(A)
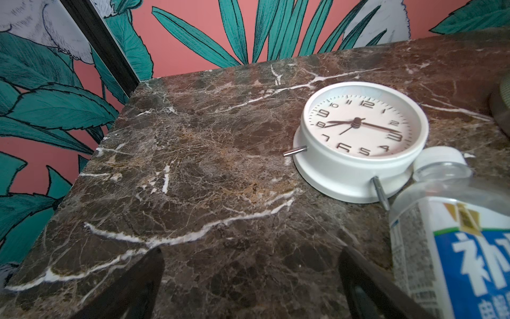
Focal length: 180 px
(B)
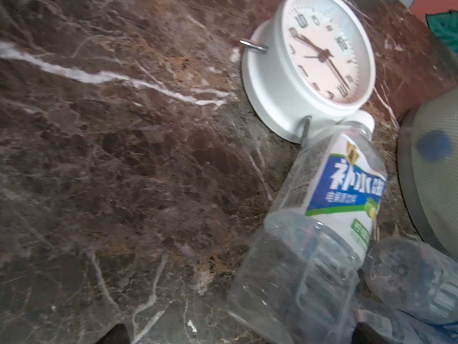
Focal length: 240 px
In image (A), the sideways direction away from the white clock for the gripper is left.
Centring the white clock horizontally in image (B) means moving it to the left.
